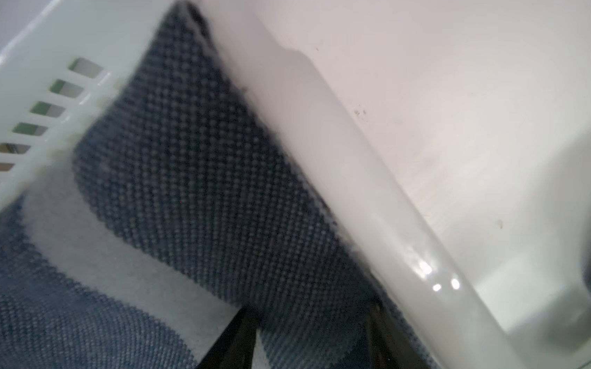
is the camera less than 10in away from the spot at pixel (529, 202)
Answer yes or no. Yes.
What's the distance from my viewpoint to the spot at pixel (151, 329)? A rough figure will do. The camera depth at the spot at pixel (151, 329) is 4in.
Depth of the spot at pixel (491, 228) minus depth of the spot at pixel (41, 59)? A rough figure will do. Relative to the camera, the spot at pixel (491, 228) is deeper than the spot at pixel (41, 59) by 3in.
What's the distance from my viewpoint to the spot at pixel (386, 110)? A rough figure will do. The spot at pixel (386, 110) has a depth from the camera of 6in.
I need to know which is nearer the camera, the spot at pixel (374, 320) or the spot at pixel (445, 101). Of the spot at pixel (374, 320) and the spot at pixel (445, 101), the lower depth value goes to the spot at pixel (374, 320).
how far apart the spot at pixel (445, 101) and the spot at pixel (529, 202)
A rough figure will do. The actual distance between the spot at pixel (445, 101) and the spot at pixel (529, 202) is close to 3in.
